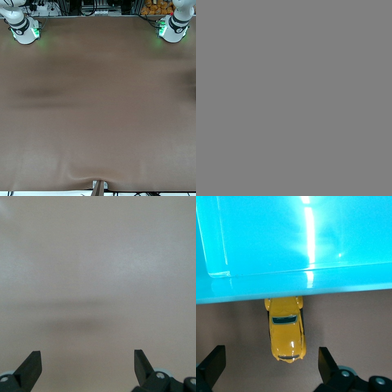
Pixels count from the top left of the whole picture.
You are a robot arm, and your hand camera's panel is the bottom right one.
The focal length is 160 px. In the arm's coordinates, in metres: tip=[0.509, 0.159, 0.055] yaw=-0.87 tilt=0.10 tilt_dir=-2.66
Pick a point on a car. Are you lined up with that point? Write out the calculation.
Car: at (286, 335)
Where the gripper would land: (274, 341)
Gap right in the picture: about 0.015 m
Gap up in the picture: about 0.008 m
Picture right, in the arm's axes = (cos(yaw), sin(yaw)) = (cos(-0.87), sin(-0.87)) = (0.645, -0.764)
Picture up, in the arm's axes = (-sin(yaw), cos(yaw)) = (0.764, 0.645)
Move = gap right * picture right + gap up * picture up = 0.015 * (0.645, -0.764) + 0.008 * (0.764, 0.645) = (0.016, -0.006) m
Target = tip + move = (0.509, 0.159) + (0.016, -0.006) = (0.525, 0.153) m
Distance to move = sqrt(0.016^2 + (-0.006)^2) = 0.017 m
Lined up (within 0.02 m)? 0.017 < 0.02, so yes
